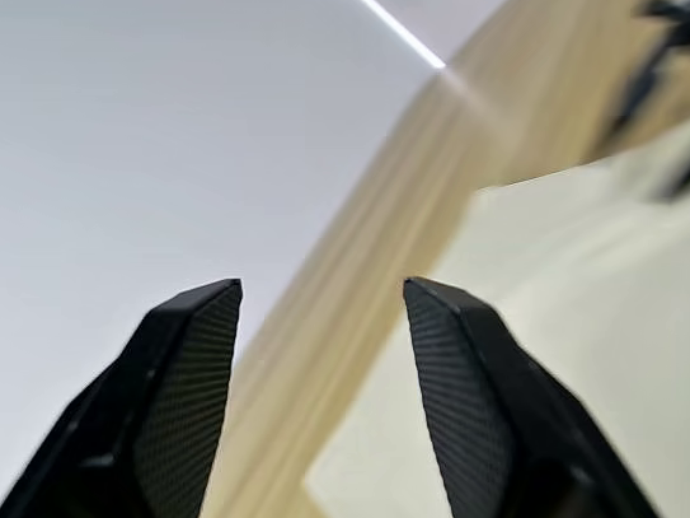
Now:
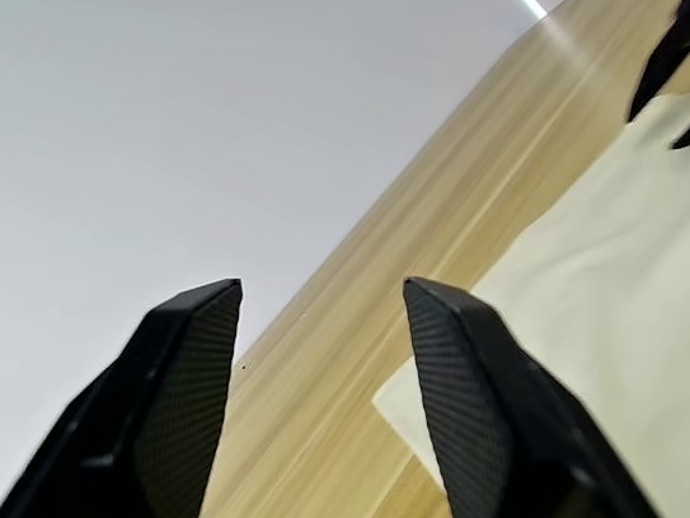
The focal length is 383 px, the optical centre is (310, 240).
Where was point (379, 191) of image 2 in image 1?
[320, 238]
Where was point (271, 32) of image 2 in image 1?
[203, 103]
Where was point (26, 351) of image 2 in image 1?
out of view
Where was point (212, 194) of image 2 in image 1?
[158, 259]
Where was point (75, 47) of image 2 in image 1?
[7, 132]
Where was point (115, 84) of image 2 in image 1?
[50, 163]
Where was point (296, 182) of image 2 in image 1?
[241, 238]
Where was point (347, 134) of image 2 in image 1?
[285, 188]
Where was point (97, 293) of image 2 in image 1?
[41, 376]
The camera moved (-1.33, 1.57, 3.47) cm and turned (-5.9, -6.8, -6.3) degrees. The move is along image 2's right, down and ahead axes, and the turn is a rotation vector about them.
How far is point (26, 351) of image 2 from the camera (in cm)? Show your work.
Match in image 1: out of view, so can't triangulate
Estimated depth: about 53.4 cm
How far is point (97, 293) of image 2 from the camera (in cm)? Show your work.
Match in image 1: (41, 376)
Lens distortion: small
Without the rotation = (41, 376) rotated by (5.9, 6.8, 6.3) degrees = (100, 300)
Shift in y = 300 - 293 = 7 px, too small to triangulate
Estimated depth: about 56.5 cm
